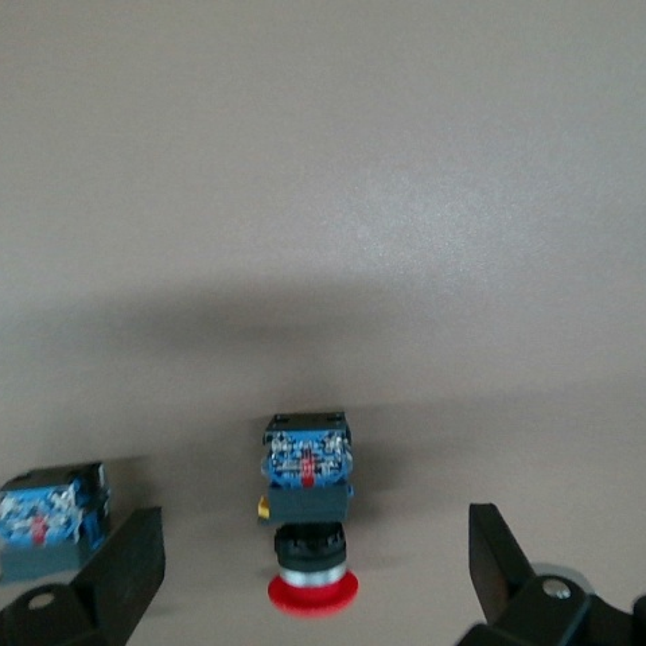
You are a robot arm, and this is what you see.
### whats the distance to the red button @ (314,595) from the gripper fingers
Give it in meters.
0.071 meters in a straight line.

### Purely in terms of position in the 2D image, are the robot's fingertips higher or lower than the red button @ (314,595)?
The robot's fingertips are higher in the 2D image.

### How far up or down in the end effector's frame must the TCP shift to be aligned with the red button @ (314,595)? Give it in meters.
Go 0.057 meters down.

